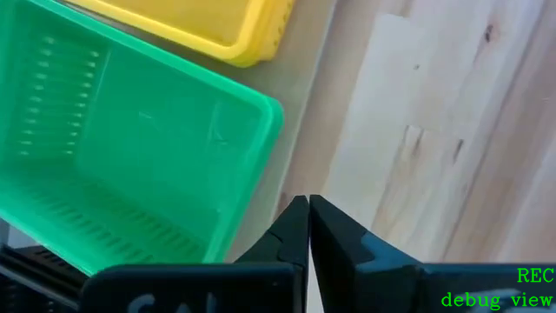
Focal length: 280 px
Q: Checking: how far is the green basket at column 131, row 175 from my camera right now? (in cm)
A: 20cm.
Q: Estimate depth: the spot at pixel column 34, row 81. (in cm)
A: 17cm.
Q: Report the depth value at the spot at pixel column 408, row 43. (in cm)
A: 20cm.
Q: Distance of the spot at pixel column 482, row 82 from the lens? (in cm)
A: 19cm.
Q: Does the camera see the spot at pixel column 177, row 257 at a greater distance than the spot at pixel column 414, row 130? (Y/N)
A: N.
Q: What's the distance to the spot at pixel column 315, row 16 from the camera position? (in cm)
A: 17cm.
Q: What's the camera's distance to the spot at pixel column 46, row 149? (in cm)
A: 18cm.
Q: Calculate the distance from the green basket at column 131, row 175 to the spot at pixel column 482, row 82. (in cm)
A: 25cm.
